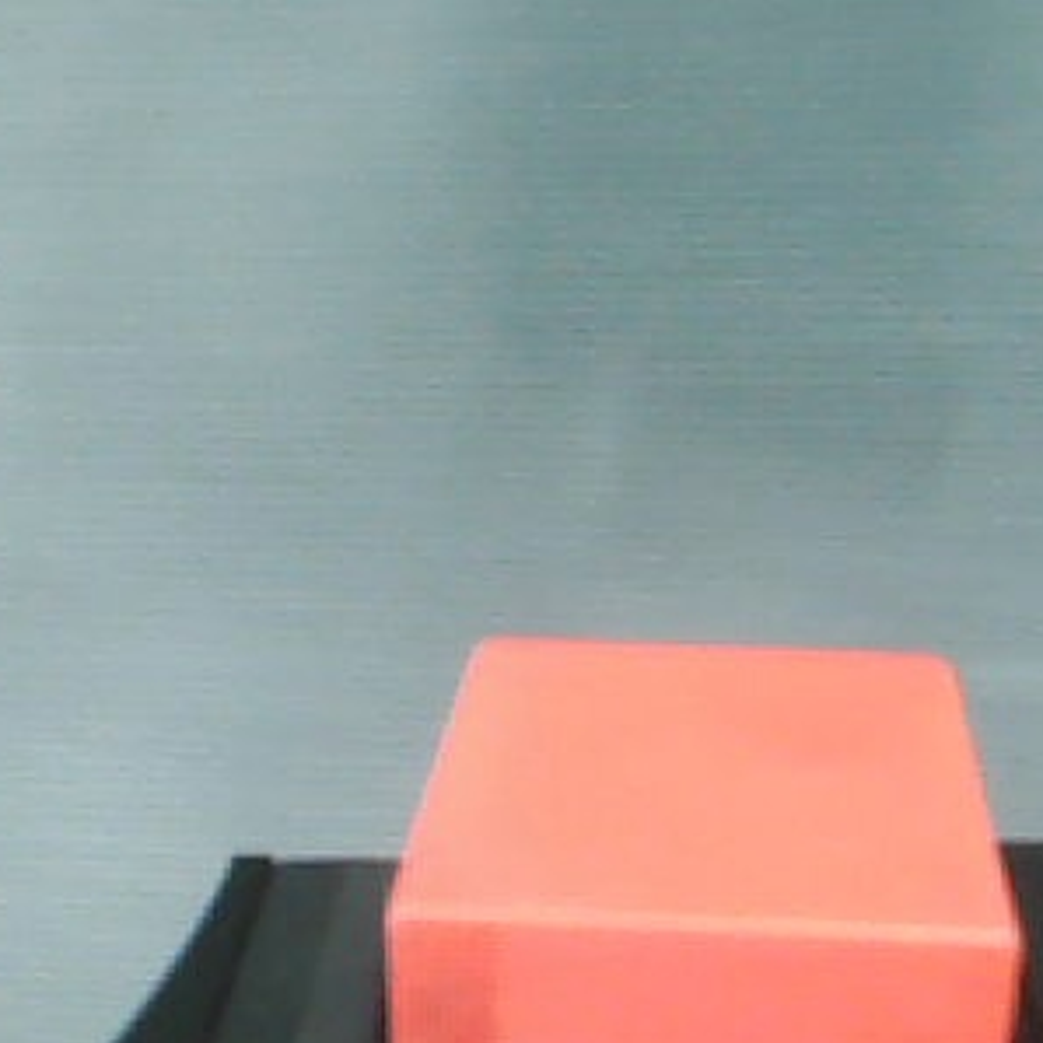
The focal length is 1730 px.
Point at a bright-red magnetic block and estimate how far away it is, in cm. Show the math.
Pixel: (705, 943)
Edge pixels: (393, 1009), (1009, 1031)
Size in pixels = sqrt((1009 - 393)**2 + (1031 - 1009)**2) = 616 px
Real size ~ 3.5 cm
Distance = focal length * real size / size in pixels = 1730 * 3.5 / 616 = 9.8 cm
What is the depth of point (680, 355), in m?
0.20
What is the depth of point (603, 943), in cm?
9.7
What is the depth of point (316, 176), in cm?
19.6
